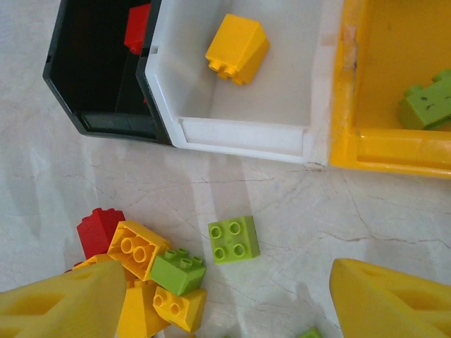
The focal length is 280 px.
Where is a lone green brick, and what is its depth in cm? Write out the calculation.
Position in the image: (233, 240)
Edges: (211, 244), (256, 235)
Span in pixels = √((256 - 211)² + (244 - 235)²) = 46 px
Actual span ≈ 3.5 cm
Distance = focal length × actual span / span in pixels = 280 × 3.5 / 46 = 21.3 cm
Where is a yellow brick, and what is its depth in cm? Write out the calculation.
Position in the image: (237, 48)
Edges: (223, 78), (253, 19)
Span in pixels = √((253 - 223)² + (78 - 19)²) = 66 px
Actual span ≈ 5.1 cm
Distance = focal length × actual span / span in pixels = 280 × 5.1 / 66 = 21.6 cm
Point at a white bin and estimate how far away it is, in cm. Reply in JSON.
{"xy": [243, 134], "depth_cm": 19.1}
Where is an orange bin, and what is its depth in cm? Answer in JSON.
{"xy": [347, 85], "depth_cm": 13.5}
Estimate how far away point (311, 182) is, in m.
0.207
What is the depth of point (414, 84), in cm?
18.3
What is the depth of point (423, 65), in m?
0.182
